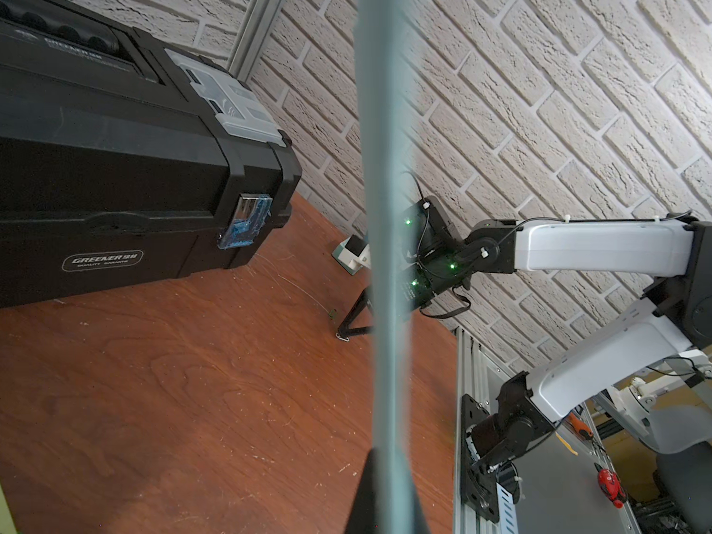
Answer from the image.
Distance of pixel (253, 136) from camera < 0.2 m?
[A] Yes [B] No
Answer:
B
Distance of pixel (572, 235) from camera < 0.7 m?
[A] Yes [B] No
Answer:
A
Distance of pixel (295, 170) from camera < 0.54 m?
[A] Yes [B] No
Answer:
A
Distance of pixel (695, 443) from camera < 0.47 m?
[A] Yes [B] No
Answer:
B
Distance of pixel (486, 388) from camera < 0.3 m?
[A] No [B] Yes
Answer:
A
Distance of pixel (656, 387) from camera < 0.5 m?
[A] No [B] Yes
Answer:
A
